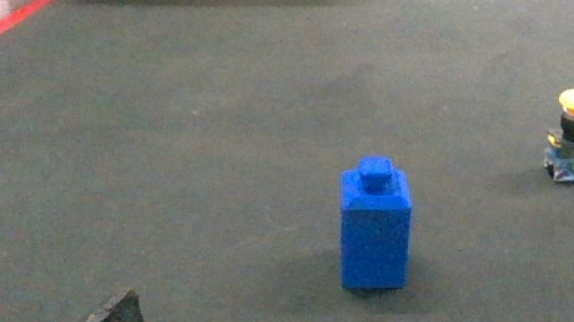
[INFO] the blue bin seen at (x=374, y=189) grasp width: 45 mm
